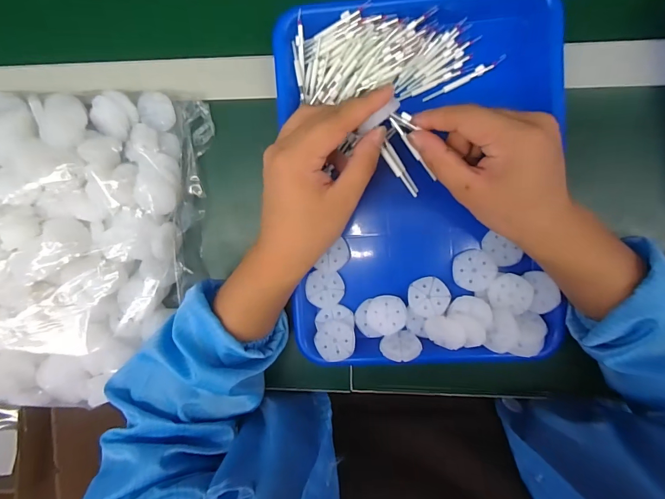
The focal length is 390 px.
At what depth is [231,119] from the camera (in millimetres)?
411

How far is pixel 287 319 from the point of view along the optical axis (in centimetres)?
37.8

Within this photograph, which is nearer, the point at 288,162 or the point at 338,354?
the point at 288,162

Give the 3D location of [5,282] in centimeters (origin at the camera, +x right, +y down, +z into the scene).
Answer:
(-29.6, 3.0, 35.1)

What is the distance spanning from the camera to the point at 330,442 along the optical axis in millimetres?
319

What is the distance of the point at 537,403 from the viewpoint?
383 millimetres

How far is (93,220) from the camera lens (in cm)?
38.2

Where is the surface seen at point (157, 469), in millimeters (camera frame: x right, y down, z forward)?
(-133, 167, 293)

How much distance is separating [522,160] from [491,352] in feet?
0.59

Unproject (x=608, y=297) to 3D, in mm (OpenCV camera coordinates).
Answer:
(211, 37, 296)

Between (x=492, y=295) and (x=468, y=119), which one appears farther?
(x=492, y=295)

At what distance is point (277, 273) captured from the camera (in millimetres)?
313

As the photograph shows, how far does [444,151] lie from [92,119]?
338 mm

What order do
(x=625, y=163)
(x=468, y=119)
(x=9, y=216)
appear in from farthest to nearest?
(x=625, y=163)
(x=9, y=216)
(x=468, y=119)

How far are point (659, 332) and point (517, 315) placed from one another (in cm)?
10.4

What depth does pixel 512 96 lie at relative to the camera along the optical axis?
34.4 centimetres

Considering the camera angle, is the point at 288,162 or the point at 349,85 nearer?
the point at 288,162

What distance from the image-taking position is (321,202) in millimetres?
289

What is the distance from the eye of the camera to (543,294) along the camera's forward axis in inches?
13.76

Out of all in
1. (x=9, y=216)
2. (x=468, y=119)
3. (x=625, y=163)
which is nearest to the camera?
(x=468, y=119)

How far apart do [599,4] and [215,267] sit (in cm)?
61.6

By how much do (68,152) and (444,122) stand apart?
0.34 meters

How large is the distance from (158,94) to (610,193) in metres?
0.47
